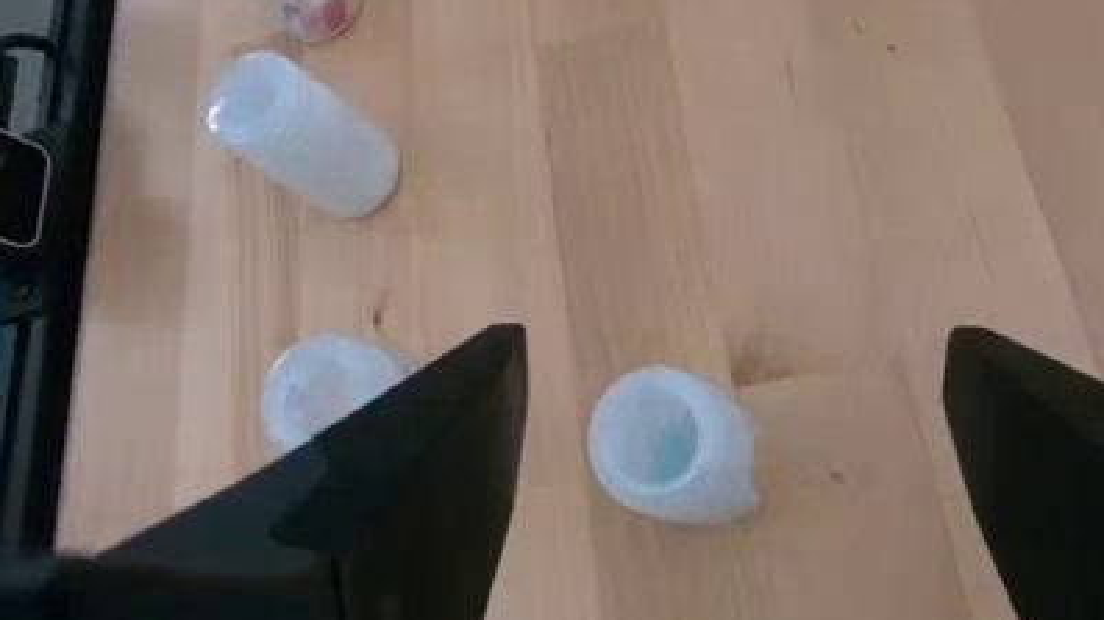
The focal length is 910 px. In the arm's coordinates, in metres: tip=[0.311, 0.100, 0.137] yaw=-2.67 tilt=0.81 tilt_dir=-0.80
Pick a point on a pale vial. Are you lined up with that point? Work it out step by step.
Pale vial: at (671, 449)
Spot straight below the gripper: (867, 484)
Gap right in the picture ≈ -0.037 m
Gap up in the picture ≈ 0.003 m
Picture right, in the arm's axes = (cos(yaw), sin(yaw)) = (cos(-2.67), sin(-2.67)) = (-0.891, -0.454)
Picture up, in the arm's axes = (-sin(yaw), cos(yaw)) = (0.454, -0.891)
Move = gap right * picture right + gap up * picture up = -0.037 * (-0.891, -0.454) + 0.003 * (0.454, -0.891) = (0.034, 0.014) m
Target = tip + move = (0.311, 0.100) + (0.034, 0.014) = (0.345, 0.114) m
Distance to move = sqrt(0.034^2 + 0.014^2) = 0.037 m
Lined up (within 0.02 m)? 0.037 >= 0.02, so no
